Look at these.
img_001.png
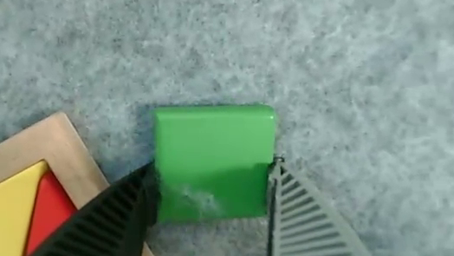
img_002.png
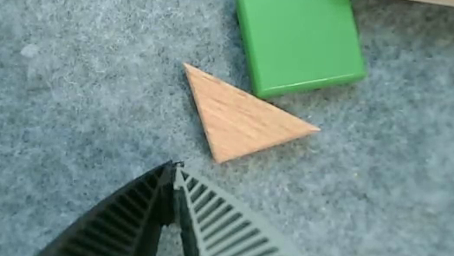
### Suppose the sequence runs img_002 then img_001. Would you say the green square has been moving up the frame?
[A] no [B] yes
[A] no

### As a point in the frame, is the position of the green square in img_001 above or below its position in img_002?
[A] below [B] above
[A] below

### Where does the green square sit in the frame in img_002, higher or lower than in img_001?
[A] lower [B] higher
[B] higher

